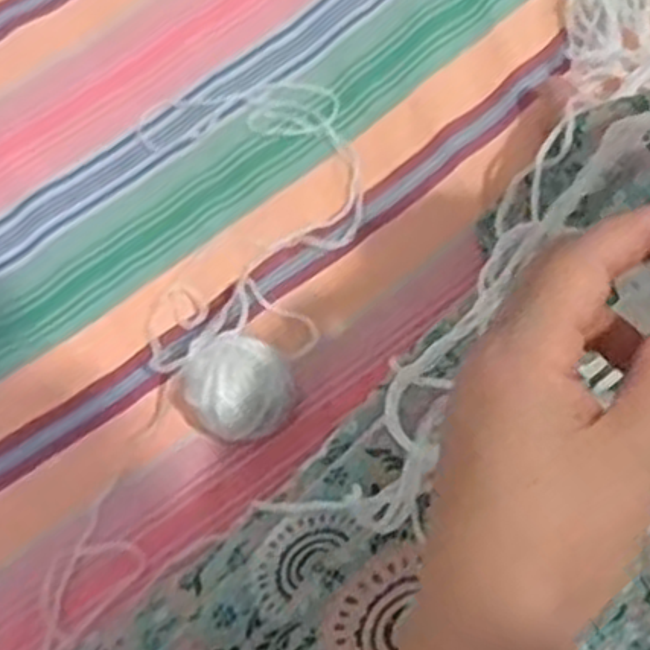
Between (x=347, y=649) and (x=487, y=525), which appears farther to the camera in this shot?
(x=347, y=649)

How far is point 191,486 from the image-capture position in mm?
536

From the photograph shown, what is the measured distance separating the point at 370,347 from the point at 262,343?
0.07 metres

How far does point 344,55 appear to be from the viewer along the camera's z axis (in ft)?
1.95

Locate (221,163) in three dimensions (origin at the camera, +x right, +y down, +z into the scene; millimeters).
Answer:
(-61, -96, 582)

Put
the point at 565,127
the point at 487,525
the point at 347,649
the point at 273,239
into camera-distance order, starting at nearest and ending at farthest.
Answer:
1. the point at 487,525
2. the point at 347,649
3. the point at 565,127
4. the point at 273,239

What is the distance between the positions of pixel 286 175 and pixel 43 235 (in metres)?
0.14

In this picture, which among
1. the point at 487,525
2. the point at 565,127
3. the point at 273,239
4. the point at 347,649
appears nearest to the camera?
the point at 487,525

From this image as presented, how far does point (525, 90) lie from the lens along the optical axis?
1.906 feet

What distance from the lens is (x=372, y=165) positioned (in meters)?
0.58

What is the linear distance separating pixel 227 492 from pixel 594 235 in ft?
0.98

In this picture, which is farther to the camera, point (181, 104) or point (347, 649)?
point (181, 104)

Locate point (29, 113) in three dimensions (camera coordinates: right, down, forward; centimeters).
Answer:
(-18.3, -13.3, 62.0)

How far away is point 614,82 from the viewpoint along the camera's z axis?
0.57 metres

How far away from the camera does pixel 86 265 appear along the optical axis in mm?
572

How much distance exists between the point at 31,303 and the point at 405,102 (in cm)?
24.2

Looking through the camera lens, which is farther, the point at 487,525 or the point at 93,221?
the point at 93,221

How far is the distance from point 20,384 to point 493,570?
366 millimetres

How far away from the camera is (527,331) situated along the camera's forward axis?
0.27m

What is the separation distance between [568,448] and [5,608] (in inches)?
14.73

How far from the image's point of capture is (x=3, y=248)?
583 millimetres

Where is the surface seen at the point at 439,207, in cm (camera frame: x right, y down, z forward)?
(6.8, -7.0, 57.9)

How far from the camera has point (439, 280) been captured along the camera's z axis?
22.64 inches
